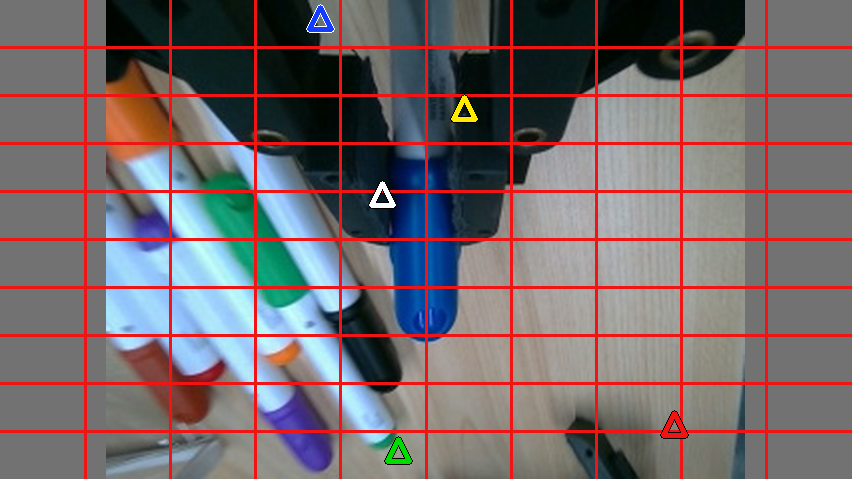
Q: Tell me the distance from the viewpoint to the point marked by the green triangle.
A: about 21.7 cm
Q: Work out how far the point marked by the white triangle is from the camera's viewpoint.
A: about 9.0 cm
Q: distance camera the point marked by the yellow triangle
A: about 7.1 cm
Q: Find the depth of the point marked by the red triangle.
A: about 19.7 cm
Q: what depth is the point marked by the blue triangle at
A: about 12.2 cm
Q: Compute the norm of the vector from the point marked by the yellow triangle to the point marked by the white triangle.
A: about 2.8 cm
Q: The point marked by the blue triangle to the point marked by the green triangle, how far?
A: about 19.2 cm
